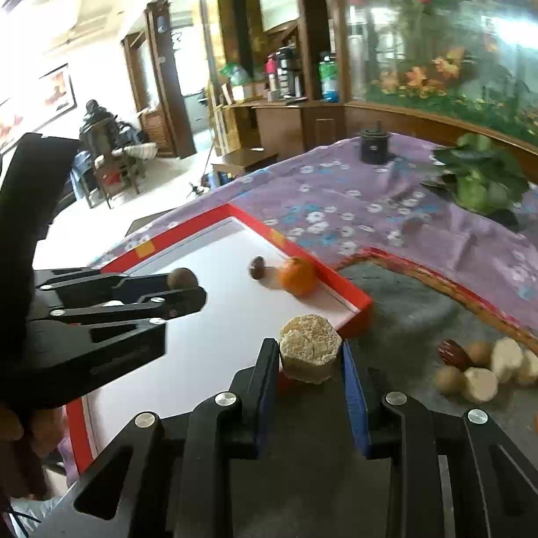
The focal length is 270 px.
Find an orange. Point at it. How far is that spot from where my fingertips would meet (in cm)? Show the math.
Where the fingertips would meet: at (307, 354), depth ≈ 12.9 cm
Orange: at (296, 274), depth ≈ 23.3 cm
Forward = object depth − fingertip depth = 23.3 − 12.9 = 10.4 cm
Right of the fingertips ≈ -0.9 cm
Down from the fingertips ≈ -4.0 cm
Straight-line distance = √(forward² + right² + down²) = √(10.4² + (-0.9)² + (-4.0)²) = 11.2 cm
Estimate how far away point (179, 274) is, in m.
0.18
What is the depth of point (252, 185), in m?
0.44
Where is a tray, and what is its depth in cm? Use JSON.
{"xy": [215, 342], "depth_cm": 21.5}
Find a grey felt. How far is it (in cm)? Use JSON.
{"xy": [310, 485], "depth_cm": 13.4}
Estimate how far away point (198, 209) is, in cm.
39.8
